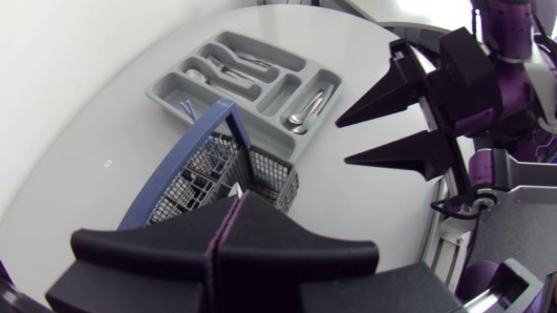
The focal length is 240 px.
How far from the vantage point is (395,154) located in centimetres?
16.7

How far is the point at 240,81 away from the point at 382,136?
322 mm

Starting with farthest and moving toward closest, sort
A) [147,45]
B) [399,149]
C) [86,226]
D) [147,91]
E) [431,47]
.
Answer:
[431,47], [147,45], [147,91], [86,226], [399,149]

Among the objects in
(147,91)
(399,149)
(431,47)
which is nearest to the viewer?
(399,149)

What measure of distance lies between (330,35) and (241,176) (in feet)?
1.75

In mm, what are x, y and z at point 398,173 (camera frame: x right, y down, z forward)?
(224, 35, 404)

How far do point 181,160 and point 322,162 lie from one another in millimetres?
289

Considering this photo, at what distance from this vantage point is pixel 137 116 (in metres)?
0.49

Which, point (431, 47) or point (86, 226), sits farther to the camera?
point (431, 47)

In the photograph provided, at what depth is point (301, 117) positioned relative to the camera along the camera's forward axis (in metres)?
0.46

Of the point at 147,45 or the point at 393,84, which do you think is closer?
the point at 393,84

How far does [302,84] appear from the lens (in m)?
0.46

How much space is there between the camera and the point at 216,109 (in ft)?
0.69

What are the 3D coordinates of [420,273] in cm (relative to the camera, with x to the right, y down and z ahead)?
(3.1, 2.5, 4.0)

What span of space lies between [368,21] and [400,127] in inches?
18.38

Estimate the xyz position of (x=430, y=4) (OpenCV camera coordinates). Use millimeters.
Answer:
(803, -726, 836)

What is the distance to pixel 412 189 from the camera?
15.21 inches

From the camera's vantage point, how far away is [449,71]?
0.466 feet

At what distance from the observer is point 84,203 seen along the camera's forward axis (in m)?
0.38

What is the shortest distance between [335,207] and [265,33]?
0.54m

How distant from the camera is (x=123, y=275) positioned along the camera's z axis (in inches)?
1.41

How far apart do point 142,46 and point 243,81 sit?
1.450ft

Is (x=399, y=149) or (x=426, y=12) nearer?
(x=399, y=149)
